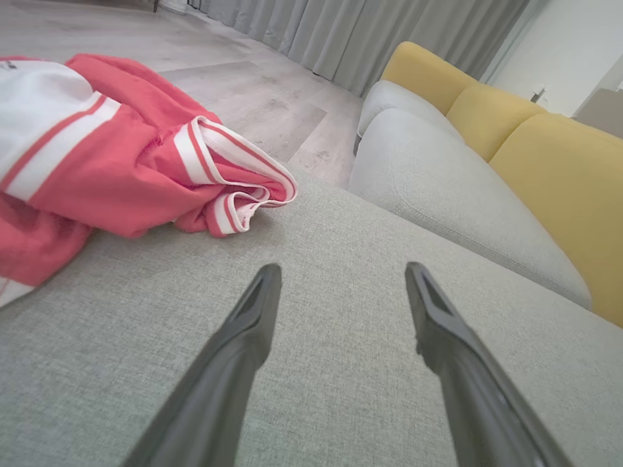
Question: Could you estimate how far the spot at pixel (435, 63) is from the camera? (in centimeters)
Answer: 245.8 cm from the camera.

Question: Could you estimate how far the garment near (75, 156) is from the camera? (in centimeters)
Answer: 16.6 cm from the camera.

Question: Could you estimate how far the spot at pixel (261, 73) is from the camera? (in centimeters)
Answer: 236.6 cm from the camera.

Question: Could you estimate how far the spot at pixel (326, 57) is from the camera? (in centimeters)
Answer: 337.1 cm from the camera.

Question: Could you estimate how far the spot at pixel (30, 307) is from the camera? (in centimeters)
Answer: 15.9 cm from the camera.

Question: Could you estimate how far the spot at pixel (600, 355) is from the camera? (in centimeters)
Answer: 32.9 cm from the camera.

